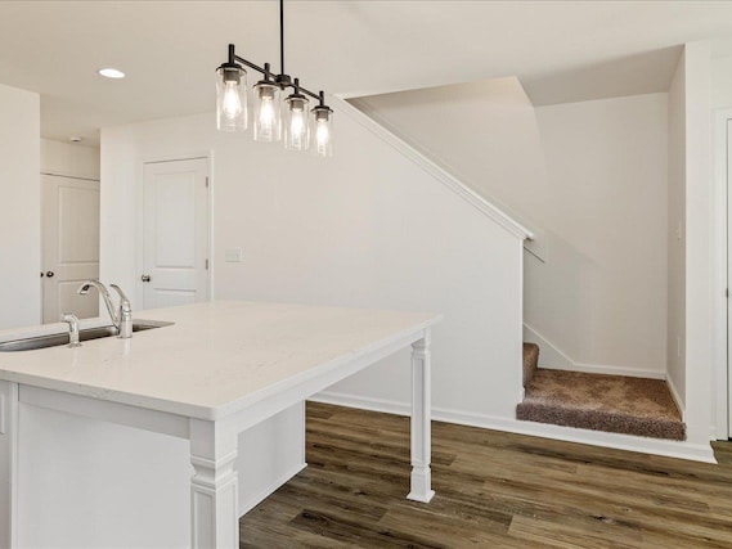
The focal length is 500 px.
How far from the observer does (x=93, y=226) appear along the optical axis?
578 cm

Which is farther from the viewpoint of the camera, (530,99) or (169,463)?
(530,99)

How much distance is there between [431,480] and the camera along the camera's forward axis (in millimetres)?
2569

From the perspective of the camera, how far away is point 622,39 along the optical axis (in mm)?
2796

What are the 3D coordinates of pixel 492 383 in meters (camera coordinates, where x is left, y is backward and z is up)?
(-0.85, -3.42, -0.74)

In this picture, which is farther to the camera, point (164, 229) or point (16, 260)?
point (164, 229)

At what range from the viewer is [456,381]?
3533mm

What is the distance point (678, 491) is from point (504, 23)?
8.20 feet

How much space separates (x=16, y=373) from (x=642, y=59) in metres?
3.55

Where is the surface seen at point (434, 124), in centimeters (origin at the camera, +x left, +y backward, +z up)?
(-60, -447, 134)

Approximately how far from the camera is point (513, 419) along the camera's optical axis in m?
3.33

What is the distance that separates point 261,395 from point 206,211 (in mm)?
3601

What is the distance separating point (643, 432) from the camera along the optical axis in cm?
300

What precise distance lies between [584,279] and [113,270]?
4.31m

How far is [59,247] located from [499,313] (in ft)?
15.6

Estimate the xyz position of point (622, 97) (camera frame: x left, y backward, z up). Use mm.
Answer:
(-1959, -3870, 1359)

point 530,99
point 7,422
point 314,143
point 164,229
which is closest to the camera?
point 7,422

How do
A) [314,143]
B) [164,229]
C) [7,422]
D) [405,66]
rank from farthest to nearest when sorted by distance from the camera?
[164,229]
[405,66]
[314,143]
[7,422]

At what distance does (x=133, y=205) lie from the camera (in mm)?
4824

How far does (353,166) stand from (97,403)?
290cm

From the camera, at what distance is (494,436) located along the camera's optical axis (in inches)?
127

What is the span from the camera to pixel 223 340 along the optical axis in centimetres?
177

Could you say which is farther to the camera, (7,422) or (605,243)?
(605,243)
